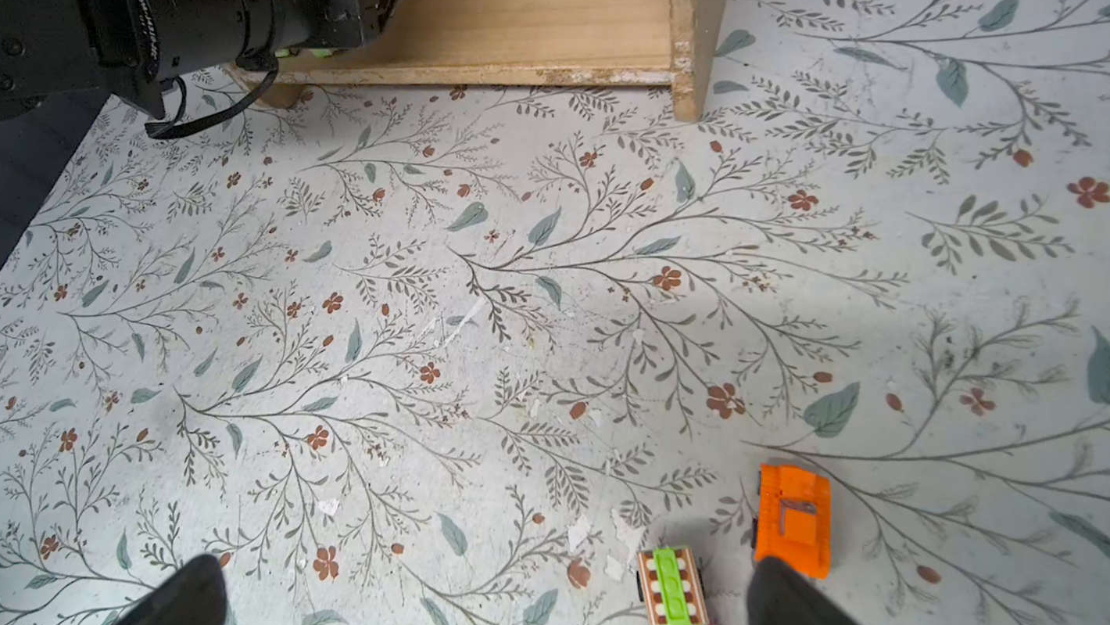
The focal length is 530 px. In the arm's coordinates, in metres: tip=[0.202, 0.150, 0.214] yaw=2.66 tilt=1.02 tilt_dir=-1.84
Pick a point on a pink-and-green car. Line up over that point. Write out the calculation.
Pink-and-green car: at (677, 611)
Spot straight below the gripper: (617, 594)
Error right in the picture: about 0.028 m
Error up in the picture: about -0.007 m
Picture right, in the arm's axes = (cos(yaw), sin(yaw)) = (cos(2.66), sin(2.66)) = (-0.886, 0.463)
Picture up, in the arm's axes = (-sin(yaw), cos(yaw)) = (-0.463, -0.886)
Move = error right * picture right + error up * picture up = 0.028 * (-0.886, 0.463) + (-0.007) * (-0.463, -0.886) = (-0.022, 0.019) m
Goal = tip + move = (0.202, 0.150) + (-0.022, 0.019) = (0.180, 0.169) m
Length of the move = sqrt((-0.022)^2 + 0.019^2) = 0.029 m
Lined up to begin with (within 0.02 m)? 0.029 >= 0.02, so no
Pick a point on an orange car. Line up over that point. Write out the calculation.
Orange car: at (790, 517)
Spot straight below the gripper: (617, 594)
Error right in the picture: about 0.081 m
Error up in the picture: about 0.025 m
Picture right, in the arm's axes = (cos(yaw), sin(yaw)) = (cos(2.66), sin(2.66)) = (-0.886, 0.463)
Picture up, in the arm's axes = (-sin(yaw), cos(yaw)) = (-0.463, -0.886)
Move = error right * picture right + error up * picture up = 0.081 * (-0.886, 0.463) + 0.025 * (-0.463, -0.886) = (-0.083, 0.015) m
Goal = tip + move = (0.202, 0.150) + (-0.083, 0.015) = (0.119, 0.165) m
Length of the move = sqrt((-0.083)^2 + 0.015^2) = 0.084 m
Lined up to begin with (within 0.02 m)? 0.084 >= 0.02, so no
